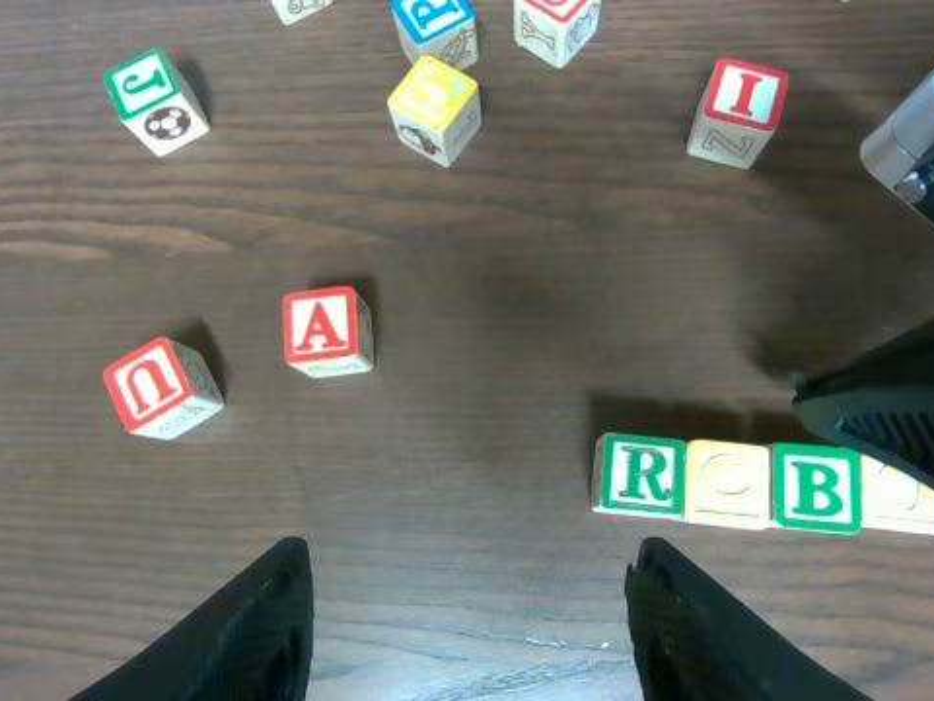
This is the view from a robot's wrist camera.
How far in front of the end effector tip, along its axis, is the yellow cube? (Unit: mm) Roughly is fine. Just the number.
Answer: 221
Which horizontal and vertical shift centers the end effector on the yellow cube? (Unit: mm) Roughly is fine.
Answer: 13 to the left, 46 up
